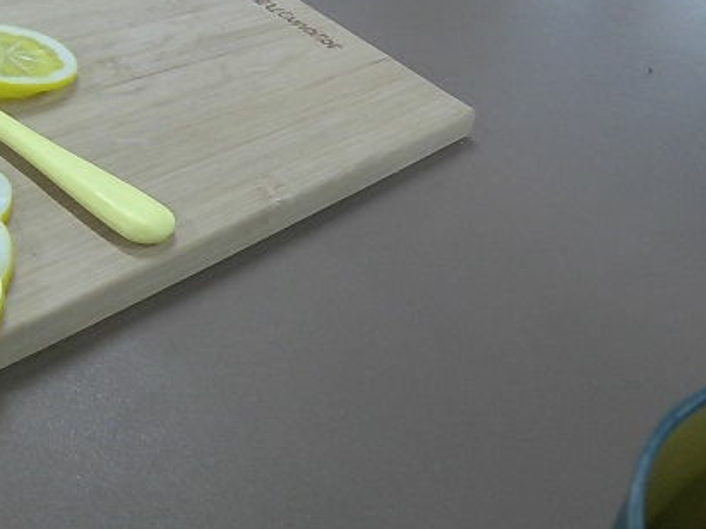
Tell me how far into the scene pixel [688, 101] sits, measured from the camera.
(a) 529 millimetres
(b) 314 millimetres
(a) 529 millimetres
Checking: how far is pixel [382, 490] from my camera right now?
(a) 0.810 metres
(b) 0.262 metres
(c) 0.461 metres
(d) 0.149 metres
(b) 0.262 metres
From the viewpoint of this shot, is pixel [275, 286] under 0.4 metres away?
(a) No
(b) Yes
(b) Yes
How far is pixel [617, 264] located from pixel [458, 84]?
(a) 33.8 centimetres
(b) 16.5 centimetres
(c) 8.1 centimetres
(b) 16.5 centimetres
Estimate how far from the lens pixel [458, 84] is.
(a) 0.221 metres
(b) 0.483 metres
(b) 0.483 metres
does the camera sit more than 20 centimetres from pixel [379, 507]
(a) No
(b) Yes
(b) Yes
